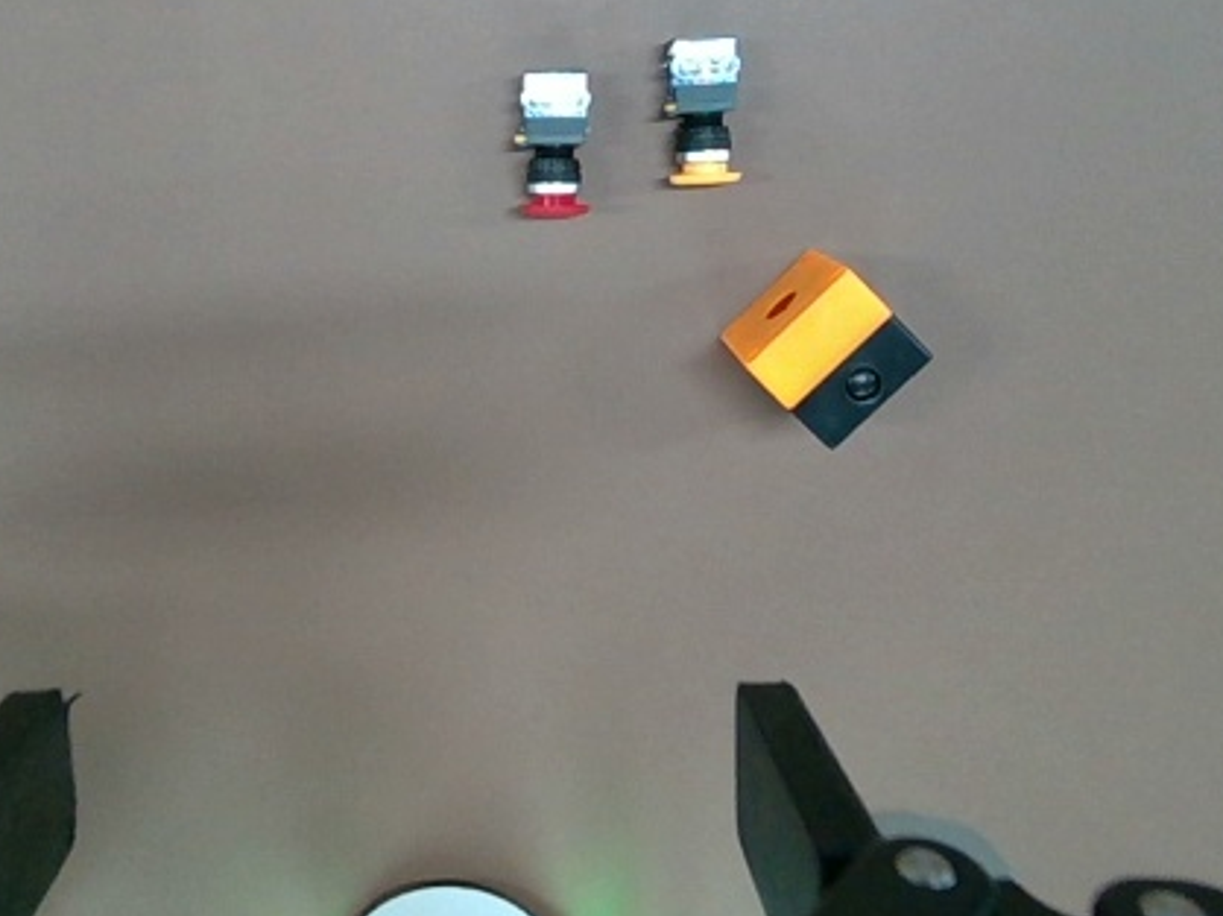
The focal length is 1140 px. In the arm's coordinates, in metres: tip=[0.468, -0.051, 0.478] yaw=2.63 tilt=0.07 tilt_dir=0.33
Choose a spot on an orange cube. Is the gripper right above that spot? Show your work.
Orange cube: at (826, 349)
Going straight down, the gripper lands at: (490, 255)
Gap right in the picture ≈ 0.171 m
Gap up in the picture ≈ -0.038 m
Picture right, in the arm's axes = (cos(yaw), sin(yaw)) = (cos(2.63), sin(2.63)) = (-0.872, 0.490)
Picture up, in the arm's axes = (-sin(yaw), cos(yaw)) = (-0.490, -0.872)
Move = gap right · picture right + gap up · picture up = 0.171 · (-0.872, 0.490) + (-0.038) · (-0.490, -0.872) = (-0.130, 0.117) m
New position = tip + move = (0.468, -0.051) + (-0.130, 0.117) = (0.338, 0.066) m
Distance to move = √((-0.130)² + 0.117²) = 0.175 m
Lined up (within 0.02 m)? 0.175 ≥ 0.02, so no
